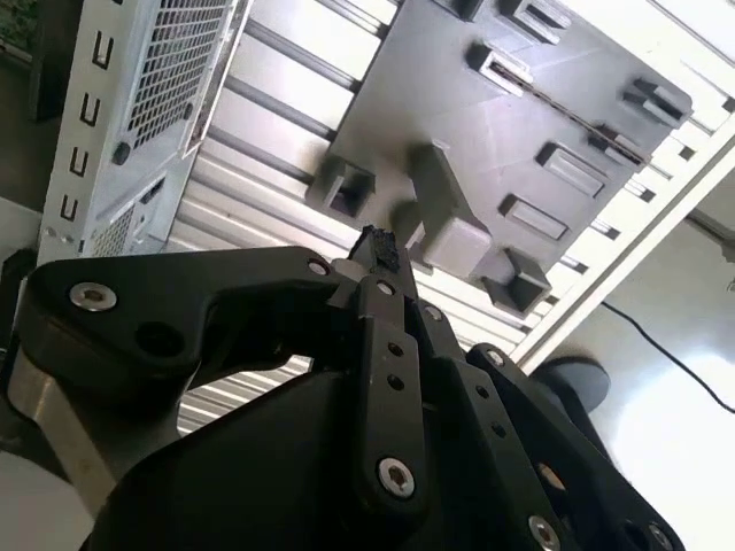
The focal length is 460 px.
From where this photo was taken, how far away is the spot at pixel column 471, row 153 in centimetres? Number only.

34.0

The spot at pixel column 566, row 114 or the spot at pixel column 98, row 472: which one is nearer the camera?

spot at pixel column 98, row 472

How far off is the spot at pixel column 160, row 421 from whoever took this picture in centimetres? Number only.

7.0

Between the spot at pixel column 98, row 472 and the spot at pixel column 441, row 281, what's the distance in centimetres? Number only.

36.6

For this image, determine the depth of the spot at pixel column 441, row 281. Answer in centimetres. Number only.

41.1

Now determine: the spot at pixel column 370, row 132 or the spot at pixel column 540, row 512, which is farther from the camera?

spot at pixel column 370, row 132

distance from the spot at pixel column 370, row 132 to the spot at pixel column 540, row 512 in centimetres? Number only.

30.2

